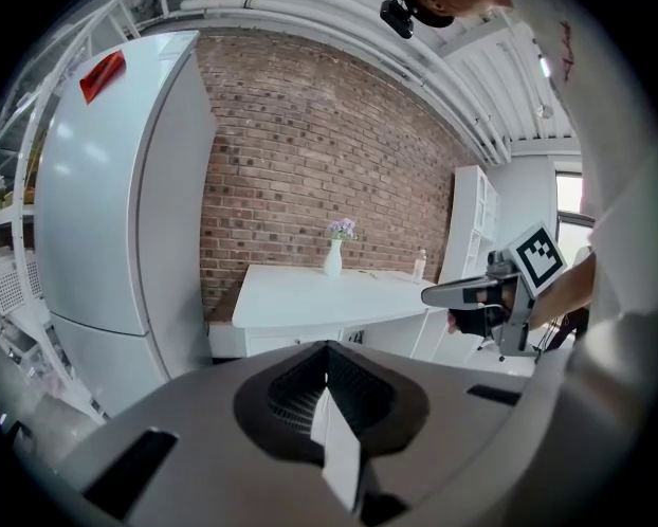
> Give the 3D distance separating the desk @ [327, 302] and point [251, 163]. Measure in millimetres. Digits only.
821
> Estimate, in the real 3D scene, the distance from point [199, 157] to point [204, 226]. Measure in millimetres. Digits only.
363
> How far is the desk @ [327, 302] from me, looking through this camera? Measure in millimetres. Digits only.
555
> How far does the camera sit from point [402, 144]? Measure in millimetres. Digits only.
1069
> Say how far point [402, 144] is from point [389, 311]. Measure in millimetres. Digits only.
1322
